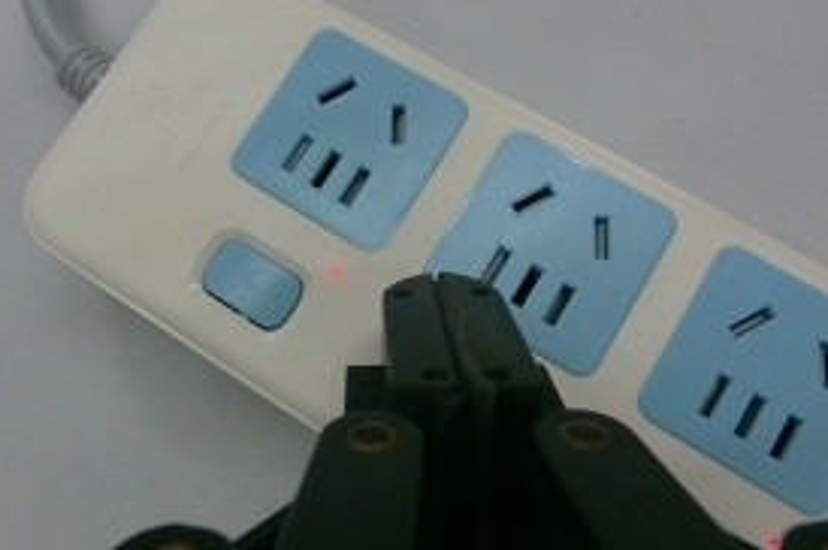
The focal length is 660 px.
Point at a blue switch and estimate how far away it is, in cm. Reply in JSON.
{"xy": [249, 279], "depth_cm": 11.9}
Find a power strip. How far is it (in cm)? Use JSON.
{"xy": [282, 167], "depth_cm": 12.2}
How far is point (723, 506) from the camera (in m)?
0.11
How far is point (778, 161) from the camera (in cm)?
14.7
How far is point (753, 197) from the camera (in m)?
0.15
